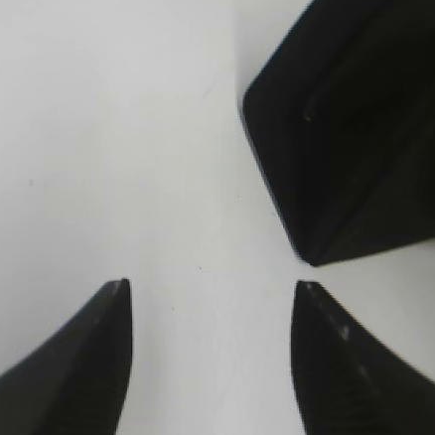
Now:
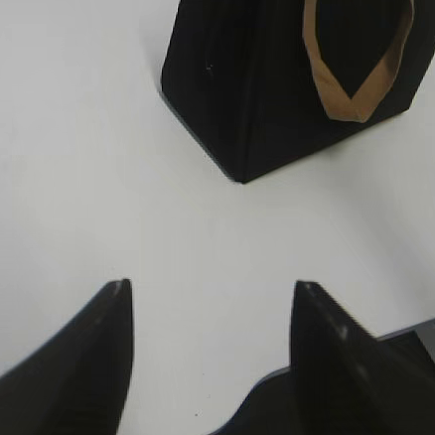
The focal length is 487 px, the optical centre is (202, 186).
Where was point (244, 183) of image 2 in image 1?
[315, 265]
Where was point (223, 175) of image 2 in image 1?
[291, 247]
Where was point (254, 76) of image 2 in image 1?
[368, 180]
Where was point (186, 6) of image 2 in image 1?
[300, 29]
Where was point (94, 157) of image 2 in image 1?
[139, 190]
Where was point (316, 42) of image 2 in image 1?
out of view
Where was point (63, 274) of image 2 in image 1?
hidden
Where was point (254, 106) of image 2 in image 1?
[355, 209]
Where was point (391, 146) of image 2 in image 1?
out of view
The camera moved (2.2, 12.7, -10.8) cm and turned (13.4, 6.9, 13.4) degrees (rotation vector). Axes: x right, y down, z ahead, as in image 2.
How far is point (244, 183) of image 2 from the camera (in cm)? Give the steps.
Match in image 1: (315, 265)
Lens distortion: small
With the camera's turn undone = (315, 265) rotated by (-13.4, -6.9, -13.4) degrees = (289, 361)
Parallax in y = 361 - 183 = 178 px
Pixels from centre = 361 - 186 = 175 px
Depth = (focal length * move down - pixels from centre * move ahead) / parallax = (487 * 12.7 - 175 * (-10.8)) / 178 = (6184.9 - (-1890)) / 178 = 8074.9 / 178 = 45.4 cm
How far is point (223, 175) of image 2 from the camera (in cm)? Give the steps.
Match in image 1: (291, 247)
Lens distortion: small
With the camera's turn undone = (291, 247) rotated by (-13.4, -6.9, -13.4) degrees = (261, 349)
Parallax in y = 349 - 175 = 174 px
Pixels from centre = 349 - 186 = 163 px
Depth = (focal length * move down - pixels from centre * move ahead) / parallax = (487 * 12.7 - 163 * (-10.8)) / 174 = (6184.9 - (-1760.4)) / 174 = 7945.3 / 174 = 45.7 cm
